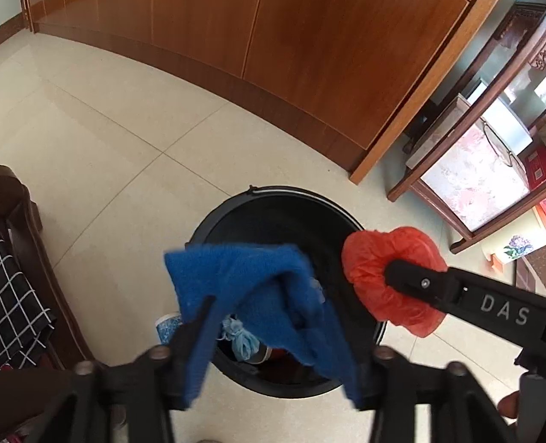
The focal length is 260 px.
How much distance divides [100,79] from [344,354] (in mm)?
1049

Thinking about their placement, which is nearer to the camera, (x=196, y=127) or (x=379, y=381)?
(x=379, y=381)

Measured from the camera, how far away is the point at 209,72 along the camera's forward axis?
66.9cm

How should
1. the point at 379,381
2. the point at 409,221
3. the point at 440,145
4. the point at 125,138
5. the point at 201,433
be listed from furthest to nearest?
the point at 409,221
the point at 125,138
the point at 440,145
the point at 201,433
the point at 379,381

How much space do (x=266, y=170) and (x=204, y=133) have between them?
0.197 metres

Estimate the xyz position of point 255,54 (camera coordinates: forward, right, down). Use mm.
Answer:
(554, -42, -418)

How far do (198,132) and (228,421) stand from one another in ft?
2.213

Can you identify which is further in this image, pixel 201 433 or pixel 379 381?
pixel 201 433

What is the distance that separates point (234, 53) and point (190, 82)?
0.234 meters

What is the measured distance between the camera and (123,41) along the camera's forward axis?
0.694 meters

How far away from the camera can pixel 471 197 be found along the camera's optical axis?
0.548 metres

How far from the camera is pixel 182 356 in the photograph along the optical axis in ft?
0.247

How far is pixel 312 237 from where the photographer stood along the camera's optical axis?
382 millimetres

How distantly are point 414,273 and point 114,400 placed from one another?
0.155 meters

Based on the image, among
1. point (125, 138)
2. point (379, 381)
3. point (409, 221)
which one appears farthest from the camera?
point (409, 221)

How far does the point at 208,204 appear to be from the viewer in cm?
56.0

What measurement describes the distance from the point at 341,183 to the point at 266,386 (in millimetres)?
565

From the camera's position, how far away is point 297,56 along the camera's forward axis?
0.508m

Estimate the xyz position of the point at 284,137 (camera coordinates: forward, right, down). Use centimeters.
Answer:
(70.6, 3.3, -23.7)

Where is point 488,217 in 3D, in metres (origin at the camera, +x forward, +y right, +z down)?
(0.539, 0.594, -0.021)

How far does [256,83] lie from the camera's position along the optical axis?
626 millimetres

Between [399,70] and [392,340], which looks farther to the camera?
[392,340]

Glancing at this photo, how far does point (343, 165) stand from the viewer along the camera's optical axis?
690 mm
